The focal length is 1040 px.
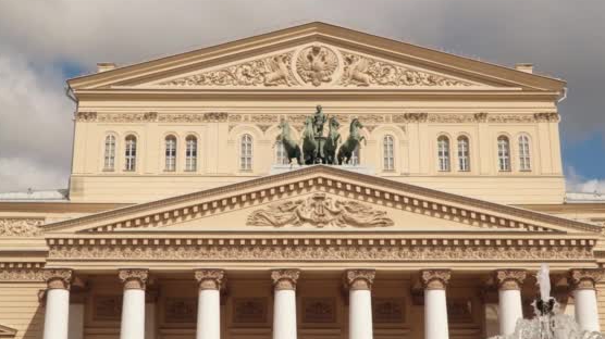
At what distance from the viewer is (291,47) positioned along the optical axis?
158 feet

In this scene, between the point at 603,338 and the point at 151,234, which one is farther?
the point at 151,234

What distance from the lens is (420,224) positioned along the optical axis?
3733 cm

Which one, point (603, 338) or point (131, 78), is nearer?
point (603, 338)

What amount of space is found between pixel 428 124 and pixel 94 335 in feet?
58.3

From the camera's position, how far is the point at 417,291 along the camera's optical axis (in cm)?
3996

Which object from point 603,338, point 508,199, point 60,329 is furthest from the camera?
point 508,199

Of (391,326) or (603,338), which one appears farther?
(391,326)

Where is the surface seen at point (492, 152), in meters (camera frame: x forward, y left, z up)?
(47.10, -8.61, 0.77)

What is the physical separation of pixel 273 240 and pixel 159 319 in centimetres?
658

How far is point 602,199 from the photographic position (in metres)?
46.6

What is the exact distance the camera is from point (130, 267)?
36769 millimetres

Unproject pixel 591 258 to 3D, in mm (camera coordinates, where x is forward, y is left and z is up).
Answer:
(36937, -10281, -3156)

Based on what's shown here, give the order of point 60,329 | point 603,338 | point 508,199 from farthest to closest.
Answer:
point 508,199 → point 60,329 → point 603,338

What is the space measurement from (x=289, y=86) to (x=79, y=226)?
14.3 meters

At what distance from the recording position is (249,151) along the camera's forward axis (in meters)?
47.0

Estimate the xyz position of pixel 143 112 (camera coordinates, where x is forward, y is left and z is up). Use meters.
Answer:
(47.52, 7.29, 2.61)

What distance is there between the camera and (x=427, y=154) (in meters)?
47.0

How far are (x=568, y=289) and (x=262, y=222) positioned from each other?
1175cm

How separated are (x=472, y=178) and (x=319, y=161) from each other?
30.7ft

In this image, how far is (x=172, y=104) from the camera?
47.7m

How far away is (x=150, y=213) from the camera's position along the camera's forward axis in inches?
1459

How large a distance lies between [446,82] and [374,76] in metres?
3.31
